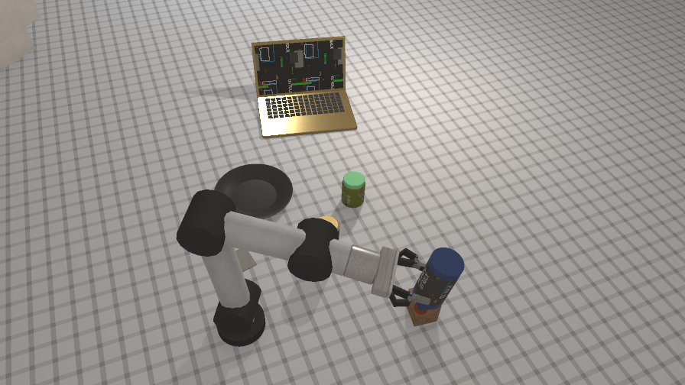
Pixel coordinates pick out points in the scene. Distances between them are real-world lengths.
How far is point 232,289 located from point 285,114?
0.844 meters

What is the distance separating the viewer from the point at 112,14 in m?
2.282

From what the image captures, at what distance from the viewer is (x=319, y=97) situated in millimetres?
1923

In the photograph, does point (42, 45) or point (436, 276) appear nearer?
point (436, 276)

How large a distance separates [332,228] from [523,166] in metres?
0.890

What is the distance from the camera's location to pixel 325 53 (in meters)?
1.869

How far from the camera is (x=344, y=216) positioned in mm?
1561

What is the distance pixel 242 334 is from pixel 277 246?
33.2 centimetres

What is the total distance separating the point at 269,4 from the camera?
2387 millimetres

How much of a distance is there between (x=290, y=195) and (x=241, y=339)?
471 mm

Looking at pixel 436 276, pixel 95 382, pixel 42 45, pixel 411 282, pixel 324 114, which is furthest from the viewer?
pixel 42 45

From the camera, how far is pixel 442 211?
1587 mm

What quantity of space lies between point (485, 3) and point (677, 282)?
1.520m

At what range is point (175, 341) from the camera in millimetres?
1276

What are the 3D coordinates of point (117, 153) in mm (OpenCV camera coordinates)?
(-707, -121, 1706)

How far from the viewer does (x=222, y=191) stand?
1.591m

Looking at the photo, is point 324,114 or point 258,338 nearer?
point 258,338

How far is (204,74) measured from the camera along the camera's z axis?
2.013m

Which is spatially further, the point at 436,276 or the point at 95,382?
the point at 95,382

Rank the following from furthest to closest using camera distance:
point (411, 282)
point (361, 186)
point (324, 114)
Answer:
point (324, 114)
point (361, 186)
point (411, 282)

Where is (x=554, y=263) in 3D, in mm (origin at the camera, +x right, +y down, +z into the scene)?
(575, 192, 1473)

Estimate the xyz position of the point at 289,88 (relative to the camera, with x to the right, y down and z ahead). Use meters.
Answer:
(-0.187, -0.367, 1.913)

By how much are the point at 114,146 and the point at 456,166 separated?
1088 millimetres
